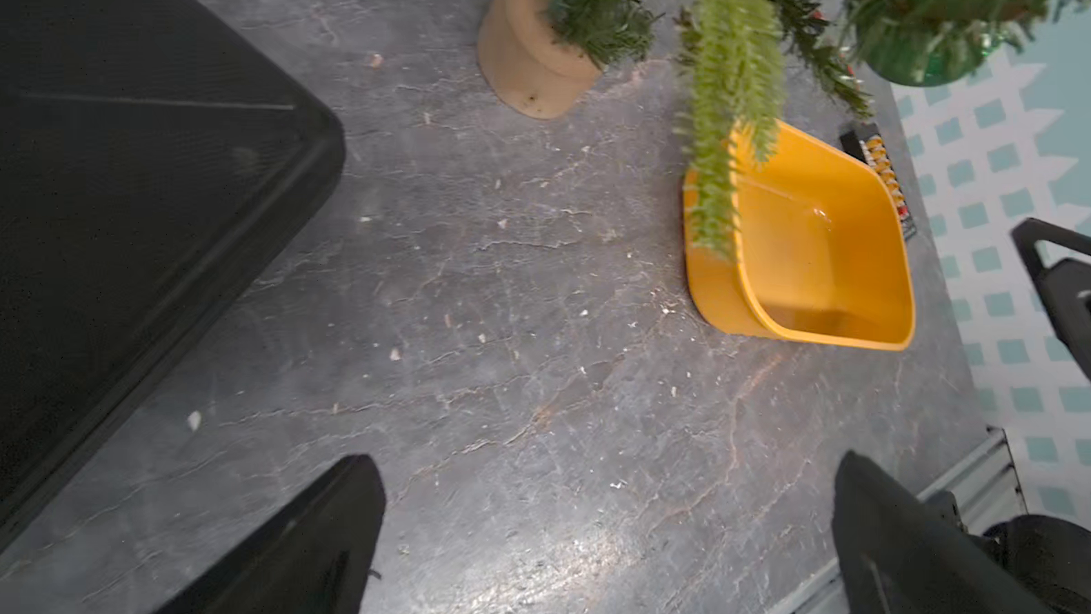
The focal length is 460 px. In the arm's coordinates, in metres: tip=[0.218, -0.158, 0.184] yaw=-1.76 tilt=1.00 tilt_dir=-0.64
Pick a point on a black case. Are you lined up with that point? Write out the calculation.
Black case: at (112, 188)
Spot straight below the gripper: (407, 497)
Offset right in the picture ≈ -0.115 m
Offset up in the picture ≈ 0.087 m
Picture right, in the arm's axes = (cos(yaw), sin(yaw)) = (cos(-1.76), sin(-1.76)) = (-0.188, -0.982)
Picture up, in the arm's axes = (-sin(yaw), cos(yaw)) = (0.982, -0.188)
Move = offset right · picture right + offset up · picture up = -0.115 · (-0.188, -0.982) + 0.087 · (0.982, -0.188) = (0.107, 0.097) m
New position = tip + move = (0.218, -0.158) + (0.107, 0.097) = (0.325, -0.061) m
Distance to move = √(0.107² + 0.097²) = 0.144 m
Lined up (within 0.02 m)? 0.144 ≥ 0.02, so no
